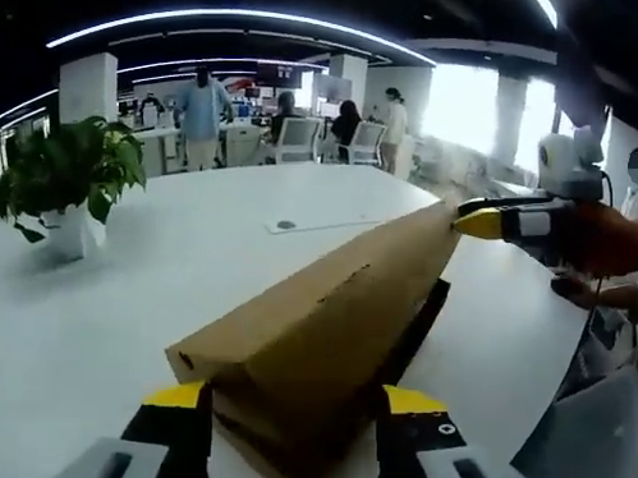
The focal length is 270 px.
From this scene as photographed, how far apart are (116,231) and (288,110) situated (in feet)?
7.875

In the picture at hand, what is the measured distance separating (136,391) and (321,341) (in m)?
0.263

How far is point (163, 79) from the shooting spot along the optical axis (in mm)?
4513

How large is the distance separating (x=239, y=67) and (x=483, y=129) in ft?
16.775

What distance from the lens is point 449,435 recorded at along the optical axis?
0.208 ft

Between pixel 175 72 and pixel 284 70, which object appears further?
pixel 175 72

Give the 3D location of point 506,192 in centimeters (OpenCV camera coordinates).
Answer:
(153.5, -41.2, 178.5)

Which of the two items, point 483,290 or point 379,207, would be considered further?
point 379,207

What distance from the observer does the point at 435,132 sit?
433.7 cm

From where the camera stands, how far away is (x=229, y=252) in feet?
1.595

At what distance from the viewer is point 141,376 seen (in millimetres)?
231

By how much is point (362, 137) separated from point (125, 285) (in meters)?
2.850

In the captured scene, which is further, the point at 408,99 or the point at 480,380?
the point at 408,99

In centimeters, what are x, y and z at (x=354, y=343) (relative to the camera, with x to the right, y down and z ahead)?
(1.6, 4.5, 11.0)

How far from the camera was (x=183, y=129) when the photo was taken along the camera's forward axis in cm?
237.3

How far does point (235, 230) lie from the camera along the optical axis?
563 mm

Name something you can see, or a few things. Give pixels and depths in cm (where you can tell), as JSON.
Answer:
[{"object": "shoe box", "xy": [321, 353], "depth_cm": 10.0}, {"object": "white table", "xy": [28, 326]}]

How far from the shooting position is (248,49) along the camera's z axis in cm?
464.5
